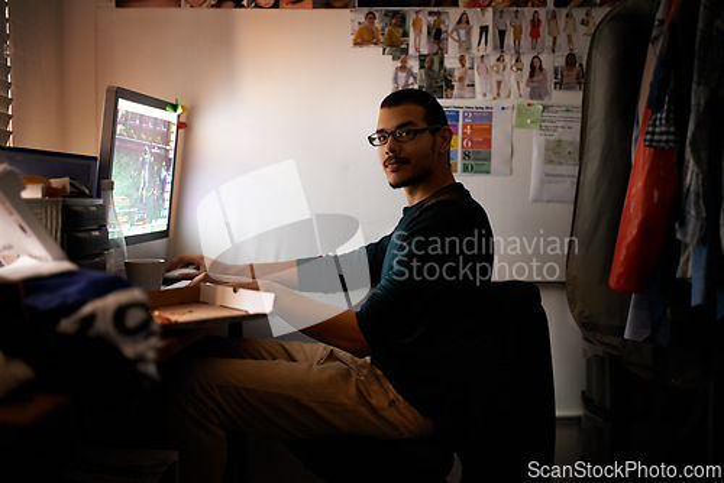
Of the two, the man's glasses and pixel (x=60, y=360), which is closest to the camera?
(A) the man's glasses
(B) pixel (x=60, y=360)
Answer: (B) pixel (x=60, y=360)
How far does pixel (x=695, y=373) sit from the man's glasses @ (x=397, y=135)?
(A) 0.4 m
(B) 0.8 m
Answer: (B) 0.8 m
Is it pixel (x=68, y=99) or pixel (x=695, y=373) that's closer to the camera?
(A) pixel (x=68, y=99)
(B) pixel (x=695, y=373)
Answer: (B) pixel (x=695, y=373)
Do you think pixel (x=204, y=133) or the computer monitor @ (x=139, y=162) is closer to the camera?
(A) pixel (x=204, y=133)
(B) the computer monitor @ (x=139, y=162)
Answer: (B) the computer monitor @ (x=139, y=162)
